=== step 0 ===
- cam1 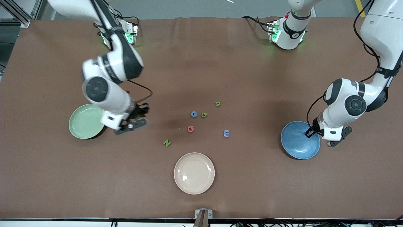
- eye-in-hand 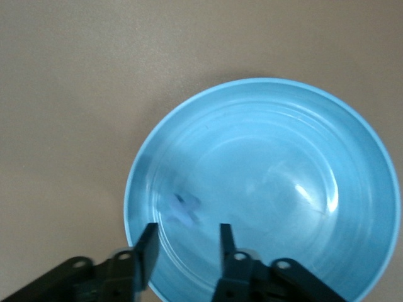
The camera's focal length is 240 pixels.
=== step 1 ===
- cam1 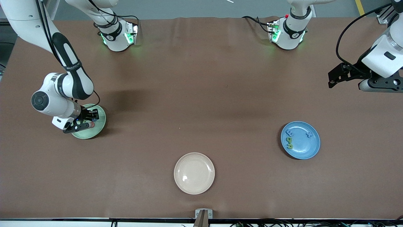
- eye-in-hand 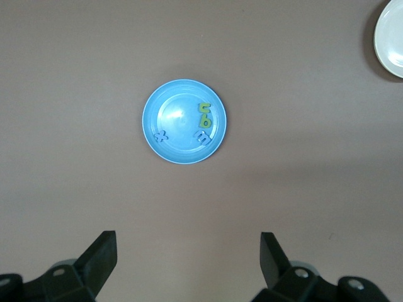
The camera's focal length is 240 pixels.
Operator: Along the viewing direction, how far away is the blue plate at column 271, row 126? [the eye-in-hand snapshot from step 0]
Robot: Approximately 18.7cm.
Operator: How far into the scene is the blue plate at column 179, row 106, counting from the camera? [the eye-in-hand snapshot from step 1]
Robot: About 58.9cm.
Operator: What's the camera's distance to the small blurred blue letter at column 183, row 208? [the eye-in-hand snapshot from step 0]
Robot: Estimated at 20.0cm.
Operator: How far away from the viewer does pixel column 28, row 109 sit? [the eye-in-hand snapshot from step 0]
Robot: It's about 19.9cm away.
